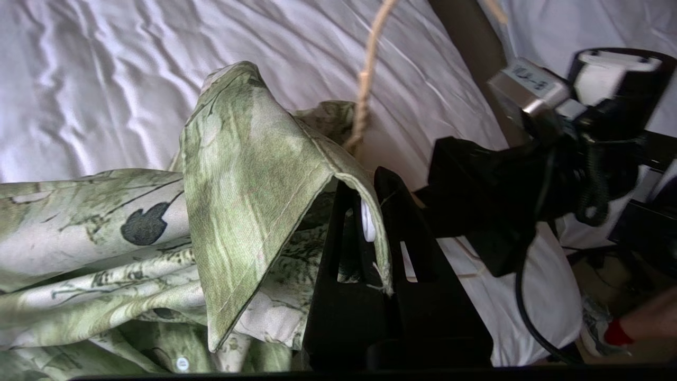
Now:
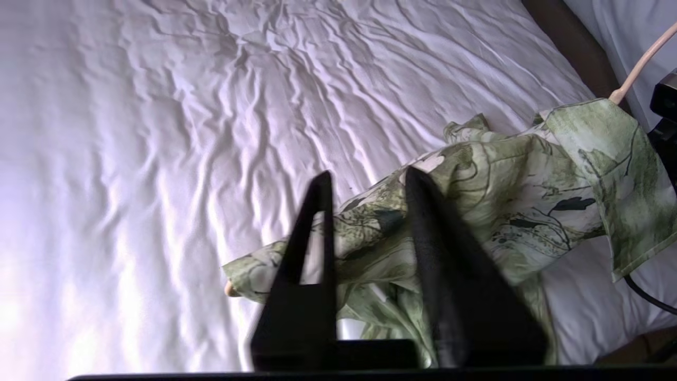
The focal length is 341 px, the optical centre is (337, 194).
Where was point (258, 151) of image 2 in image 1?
out of view
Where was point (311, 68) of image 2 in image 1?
[91, 29]
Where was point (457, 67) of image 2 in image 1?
[321, 48]
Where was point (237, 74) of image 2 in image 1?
out of view
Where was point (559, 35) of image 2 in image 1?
[459, 21]
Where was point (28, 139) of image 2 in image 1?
out of view
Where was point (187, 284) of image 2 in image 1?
out of view
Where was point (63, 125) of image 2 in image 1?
out of view
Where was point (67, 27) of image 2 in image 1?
out of view
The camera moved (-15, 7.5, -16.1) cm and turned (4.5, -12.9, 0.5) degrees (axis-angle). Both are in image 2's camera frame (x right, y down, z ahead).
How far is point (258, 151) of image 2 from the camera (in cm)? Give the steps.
In image 1: out of view, so can't triangulate
Depth by eye ≈ 54.2 cm
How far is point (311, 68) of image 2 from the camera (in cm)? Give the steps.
In image 1: (91, 29)
Lens distortion: small
Corrected for the turn = (91, 29) rotated by (-4.5, 12.9, -0.5) degrees = (197, 80)
Shift in x = 197 - 311 = -114 px
Pixels from centre = 197 - 337 = -140 px
Depth = (focal length × move right - pixels from centre × move ahead) / shift = (341 × (-15) - (-140) × (-16.1)) / (-114) = (-5115 - 2254) / (-114) = -7369 / (-114) = 64.6 cm
